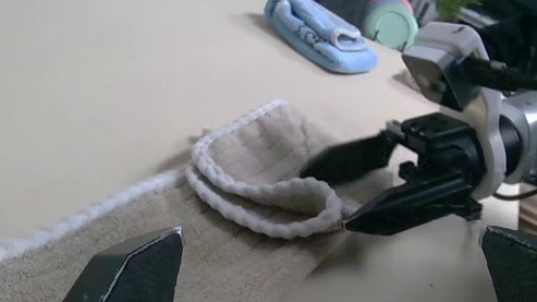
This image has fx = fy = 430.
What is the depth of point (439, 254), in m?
0.32
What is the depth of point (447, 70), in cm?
24.6
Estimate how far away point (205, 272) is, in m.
0.22
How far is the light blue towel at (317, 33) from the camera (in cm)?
63.8
